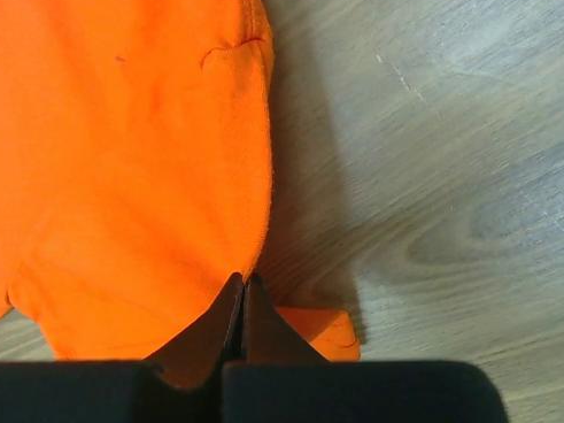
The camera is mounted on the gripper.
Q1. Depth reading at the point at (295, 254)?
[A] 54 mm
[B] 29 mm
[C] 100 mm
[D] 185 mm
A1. [D]

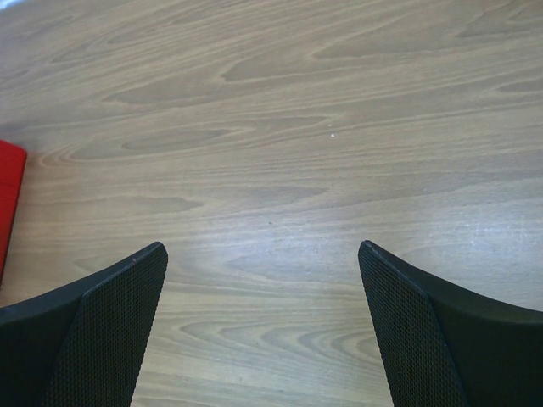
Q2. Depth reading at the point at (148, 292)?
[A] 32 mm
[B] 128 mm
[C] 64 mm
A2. [B]

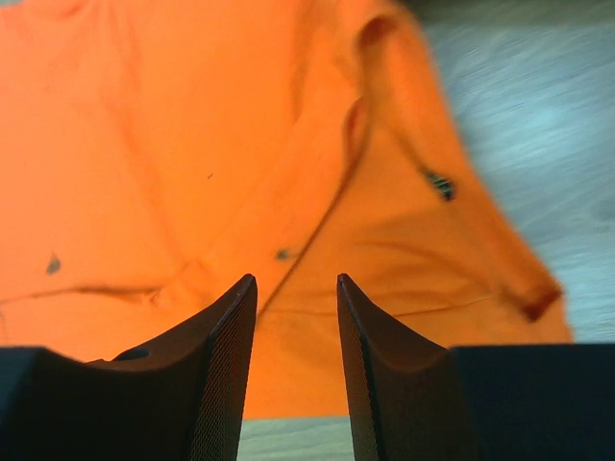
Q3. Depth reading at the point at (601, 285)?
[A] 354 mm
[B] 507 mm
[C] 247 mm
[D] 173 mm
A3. [D]

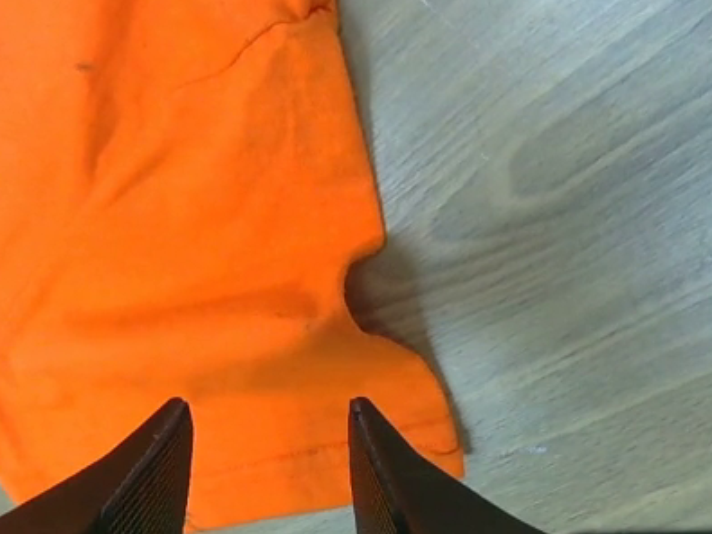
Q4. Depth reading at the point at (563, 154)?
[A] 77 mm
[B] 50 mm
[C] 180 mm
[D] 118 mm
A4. [C]

